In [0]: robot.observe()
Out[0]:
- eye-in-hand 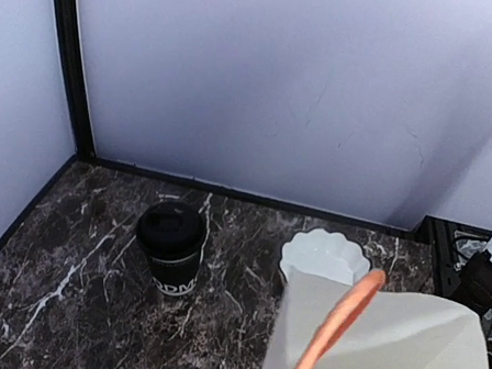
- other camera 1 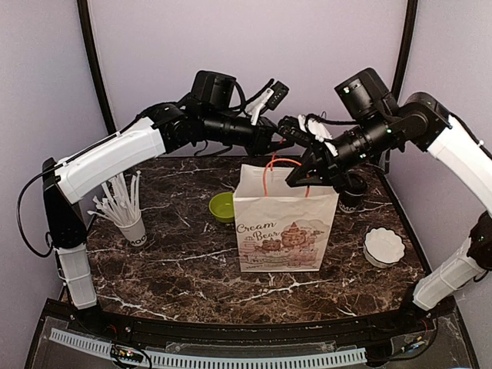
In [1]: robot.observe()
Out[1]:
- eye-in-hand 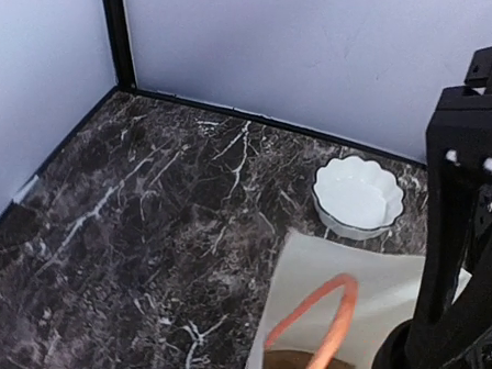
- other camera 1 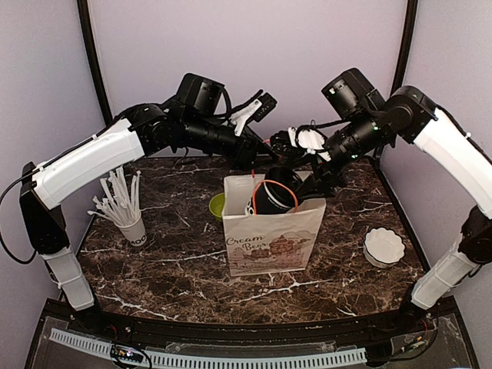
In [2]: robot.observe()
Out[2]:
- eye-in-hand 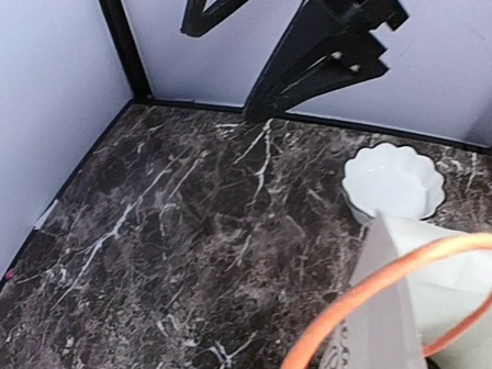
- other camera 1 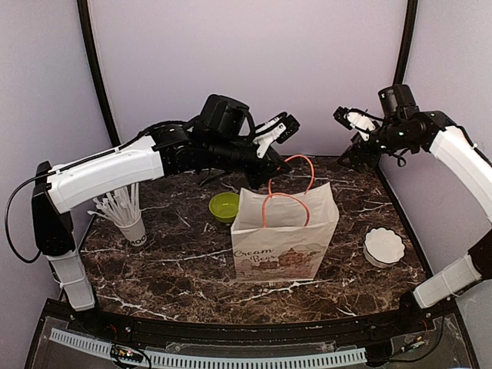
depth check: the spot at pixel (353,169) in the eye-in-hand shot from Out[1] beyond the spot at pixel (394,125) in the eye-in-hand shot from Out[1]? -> no
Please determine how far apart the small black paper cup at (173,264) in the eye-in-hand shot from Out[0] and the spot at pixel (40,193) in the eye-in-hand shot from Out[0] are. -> They're about 0.392 meters apart.
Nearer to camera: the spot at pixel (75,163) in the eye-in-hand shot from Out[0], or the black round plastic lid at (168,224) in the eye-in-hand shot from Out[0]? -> It's the black round plastic lid at (168,224) in the eye-in-hand shot from Out[0].
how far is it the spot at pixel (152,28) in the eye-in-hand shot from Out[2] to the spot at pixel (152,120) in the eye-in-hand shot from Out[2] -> About 0.179 meters.
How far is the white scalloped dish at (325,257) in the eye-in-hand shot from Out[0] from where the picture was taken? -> 0.547 meters or so.
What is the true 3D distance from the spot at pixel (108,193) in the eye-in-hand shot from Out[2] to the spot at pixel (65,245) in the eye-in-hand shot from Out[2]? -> approx 0.109 meters
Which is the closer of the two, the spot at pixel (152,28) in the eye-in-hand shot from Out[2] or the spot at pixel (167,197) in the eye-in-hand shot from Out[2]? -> The spot at pixel (167,197) in the eye-in-hand shot from Out[2] is closer to the camera.
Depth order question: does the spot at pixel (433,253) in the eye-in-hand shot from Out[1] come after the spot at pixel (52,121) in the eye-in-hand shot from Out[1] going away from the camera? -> no
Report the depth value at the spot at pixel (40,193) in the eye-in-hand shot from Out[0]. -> It's 0.661 meters away.
